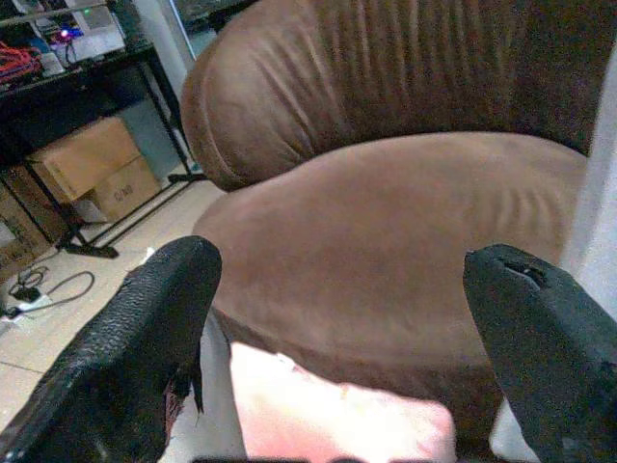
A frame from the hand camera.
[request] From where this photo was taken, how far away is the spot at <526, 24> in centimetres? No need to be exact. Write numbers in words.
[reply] Fifty-nine centimetres.
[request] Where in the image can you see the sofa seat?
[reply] <387, 232>
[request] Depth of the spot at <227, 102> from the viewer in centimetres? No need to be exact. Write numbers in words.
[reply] Seventy-five centimetres.
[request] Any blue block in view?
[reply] No.
